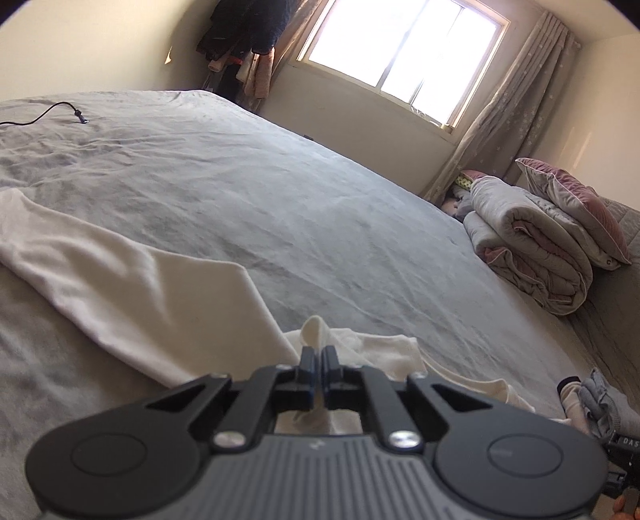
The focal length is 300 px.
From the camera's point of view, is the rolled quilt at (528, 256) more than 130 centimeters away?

no

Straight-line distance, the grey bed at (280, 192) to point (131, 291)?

36.4 centimeters

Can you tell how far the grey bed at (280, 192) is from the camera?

50.6 centimeters

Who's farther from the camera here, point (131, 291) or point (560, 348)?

point (560, 348)

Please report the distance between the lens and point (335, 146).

219.6 centimeters

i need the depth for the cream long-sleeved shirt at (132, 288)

19.1 centimeters

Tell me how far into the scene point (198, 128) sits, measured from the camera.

67.6 centimeters

